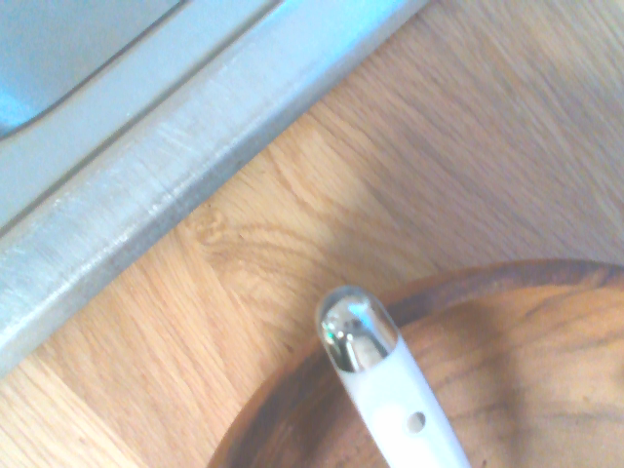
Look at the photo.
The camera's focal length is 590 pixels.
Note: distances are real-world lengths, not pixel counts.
### The spot at pixel (165, 224) from the spot at pixel (357, 388), distance?
7.2 centimetres

### What's the depth of the spot at pixel (107, 107) in this frame?
15.1 centimetres

### Compare the depth of the spot at pixel (357, 388) and the spot at pixel (229, 315). Which is farther?
The spot at pixel (229, 315)

### Could you check which is nearer to the camera, the spot at pixel (165, 224) or the spot at pixel (618, 225)?
The spot at pixel (165, 224)

### Depth to the spot at pixel (492, 34), please.
17.9 centimetres

